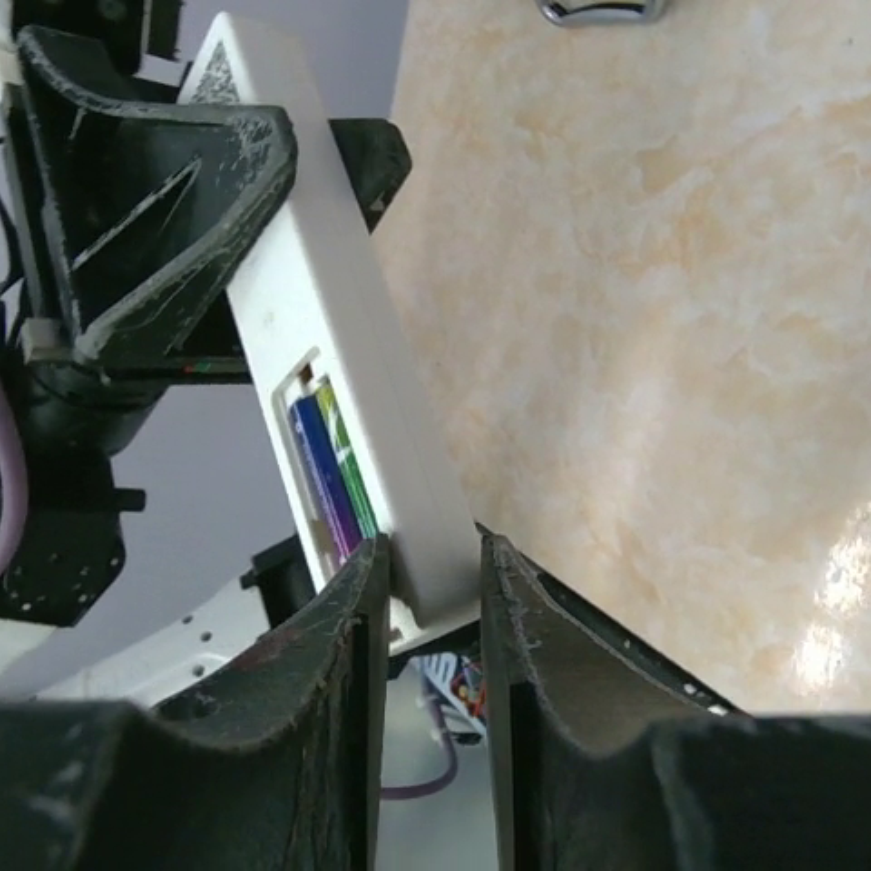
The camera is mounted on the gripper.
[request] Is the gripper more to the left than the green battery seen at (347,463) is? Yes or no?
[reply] no
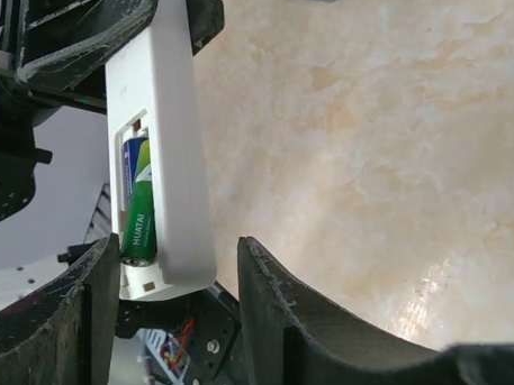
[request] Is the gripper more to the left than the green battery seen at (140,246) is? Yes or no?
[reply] no
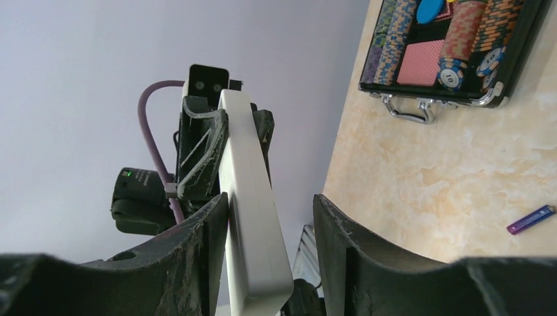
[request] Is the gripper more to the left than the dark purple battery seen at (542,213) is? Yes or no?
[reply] yes
